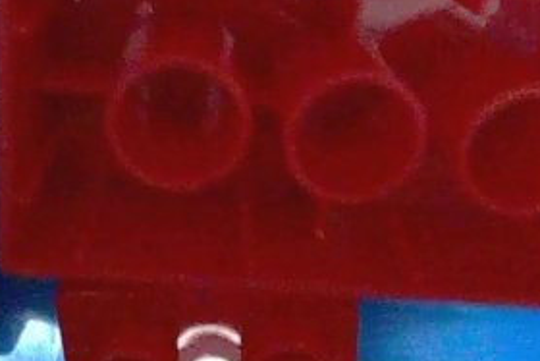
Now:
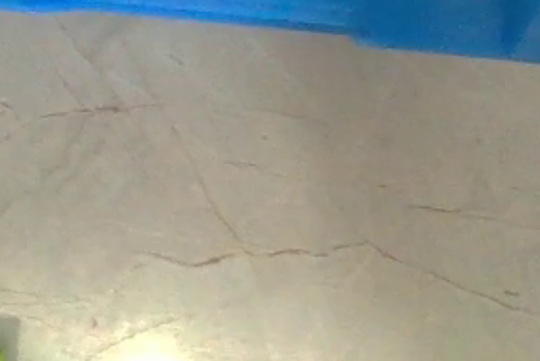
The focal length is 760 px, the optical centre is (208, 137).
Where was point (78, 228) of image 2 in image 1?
out of view
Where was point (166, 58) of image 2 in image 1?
out of view
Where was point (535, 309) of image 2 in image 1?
out of view
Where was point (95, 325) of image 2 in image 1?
out of view
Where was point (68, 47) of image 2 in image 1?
out of view
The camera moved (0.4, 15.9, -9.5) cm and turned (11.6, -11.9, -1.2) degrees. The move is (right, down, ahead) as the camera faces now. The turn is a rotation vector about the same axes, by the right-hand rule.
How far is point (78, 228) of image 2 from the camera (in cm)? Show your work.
In image 1: out of view, so can't triangulate
Estimated depth ≈ 23.5 cm
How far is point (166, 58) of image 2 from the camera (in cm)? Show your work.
In image 1: out of view, so can't triangulate
Estimated depth ≈ 21.9 cm
